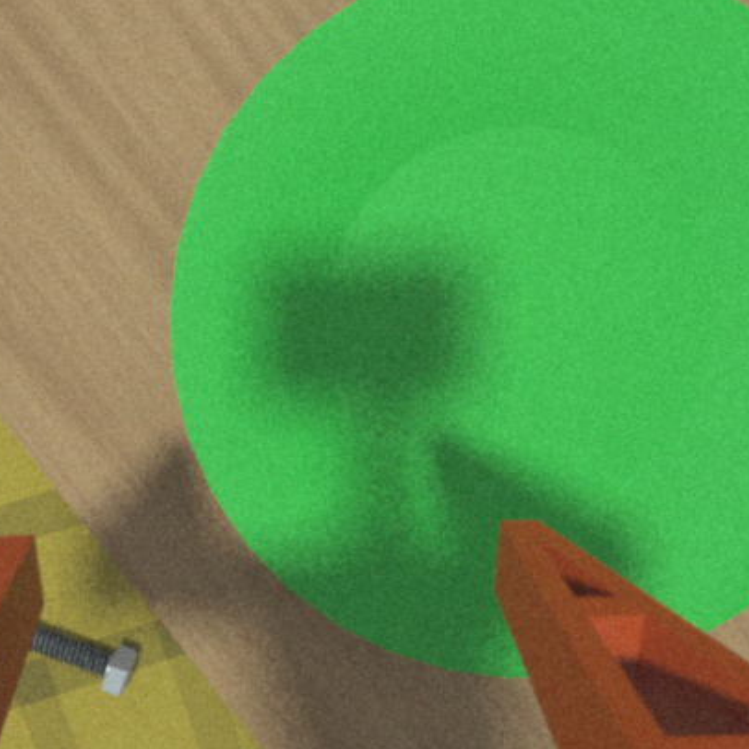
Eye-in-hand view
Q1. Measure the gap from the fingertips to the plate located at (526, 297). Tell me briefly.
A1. Approximately 0.138 m.

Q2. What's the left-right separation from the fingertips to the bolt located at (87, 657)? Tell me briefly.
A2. For the bolt located at (87, 657): 0.049 m left.

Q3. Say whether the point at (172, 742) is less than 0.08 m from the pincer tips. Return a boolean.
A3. False

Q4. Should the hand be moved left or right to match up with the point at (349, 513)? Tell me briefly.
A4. Should be right.

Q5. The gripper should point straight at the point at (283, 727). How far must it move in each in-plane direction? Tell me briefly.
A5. 0.006 m right and 0.119 m down, then it's aligned.

